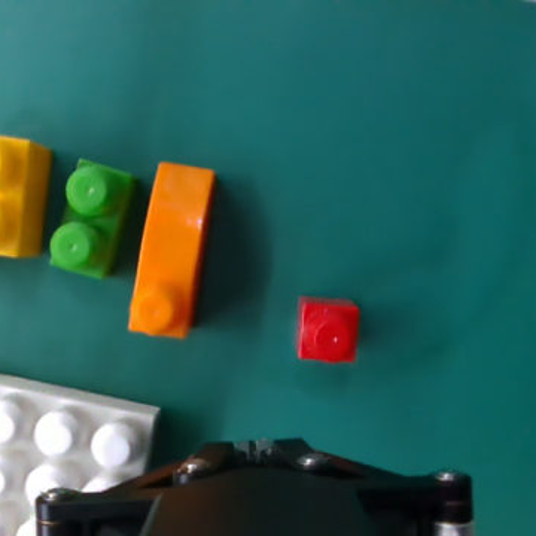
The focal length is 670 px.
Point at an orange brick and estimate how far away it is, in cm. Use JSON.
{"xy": [177, 213], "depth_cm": 36.9}
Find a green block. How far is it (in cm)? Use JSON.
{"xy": [99, 191], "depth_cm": 36.1}
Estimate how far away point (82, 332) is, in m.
0.408
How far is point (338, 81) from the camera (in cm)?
39.6
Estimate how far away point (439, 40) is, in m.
0.394
